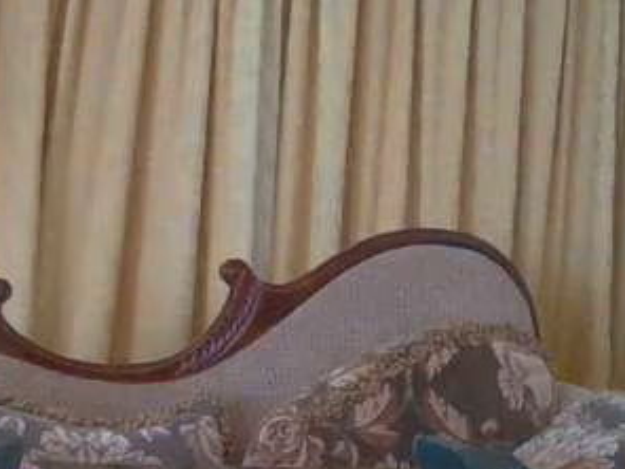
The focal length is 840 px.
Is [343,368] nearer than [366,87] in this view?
Yes

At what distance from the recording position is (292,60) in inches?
103.75

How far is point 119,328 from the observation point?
243.4 centimetres

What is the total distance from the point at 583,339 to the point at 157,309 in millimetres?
1434

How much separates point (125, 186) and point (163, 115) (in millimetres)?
248

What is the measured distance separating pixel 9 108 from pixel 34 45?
0.639ft

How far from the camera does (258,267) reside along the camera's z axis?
2510 mm

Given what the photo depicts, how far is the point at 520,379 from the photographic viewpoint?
190.7 cm

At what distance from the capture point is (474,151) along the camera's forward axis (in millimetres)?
2846

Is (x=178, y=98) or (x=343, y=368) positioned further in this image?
(x=178, y=98)

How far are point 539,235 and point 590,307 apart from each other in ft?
0.954

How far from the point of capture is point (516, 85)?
9.385 ft

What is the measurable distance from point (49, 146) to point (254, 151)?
60.6 centimetres

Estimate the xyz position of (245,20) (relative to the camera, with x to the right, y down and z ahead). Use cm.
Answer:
(-20.3, -64.4, 252.3)

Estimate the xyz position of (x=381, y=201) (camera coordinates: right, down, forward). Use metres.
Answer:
(0.212, -0.104, 2.747)

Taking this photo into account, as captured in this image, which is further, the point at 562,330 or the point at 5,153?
the point at 562,330

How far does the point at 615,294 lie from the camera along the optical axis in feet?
9.837

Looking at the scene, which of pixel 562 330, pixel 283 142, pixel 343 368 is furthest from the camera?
pixel 562 330

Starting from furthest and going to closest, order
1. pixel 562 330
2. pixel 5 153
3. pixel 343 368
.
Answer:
pixel 562 330 → pixel 5 153 → pixel 343 368

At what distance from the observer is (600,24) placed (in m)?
2.983

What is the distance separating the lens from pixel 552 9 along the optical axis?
2931mm

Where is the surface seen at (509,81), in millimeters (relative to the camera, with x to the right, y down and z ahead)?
(629, -496, 2851)

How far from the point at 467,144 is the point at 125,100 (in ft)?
3.729
